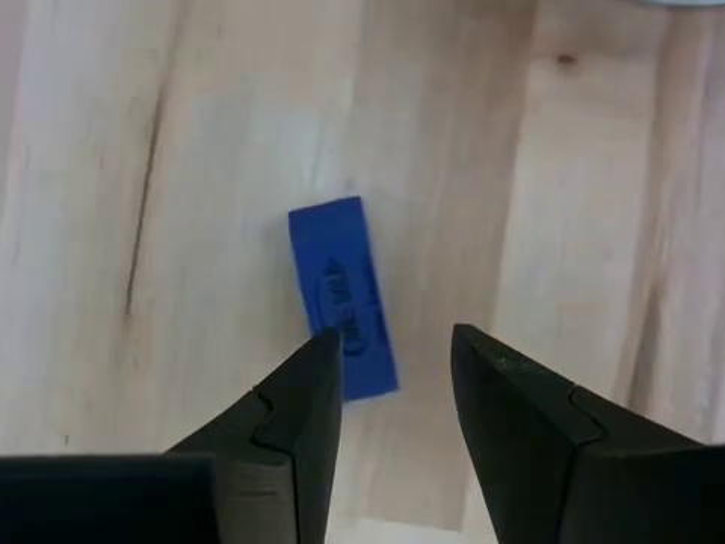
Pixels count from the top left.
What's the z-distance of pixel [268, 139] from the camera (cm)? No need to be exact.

It's 12 centimeters away.

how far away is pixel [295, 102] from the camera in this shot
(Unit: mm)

Maybe 124 millimeters.

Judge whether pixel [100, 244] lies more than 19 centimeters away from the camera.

No

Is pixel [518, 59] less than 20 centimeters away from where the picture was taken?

Yes

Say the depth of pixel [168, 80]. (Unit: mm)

That's 126 millimeters.

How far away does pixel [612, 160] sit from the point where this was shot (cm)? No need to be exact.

12 centimeters or so.

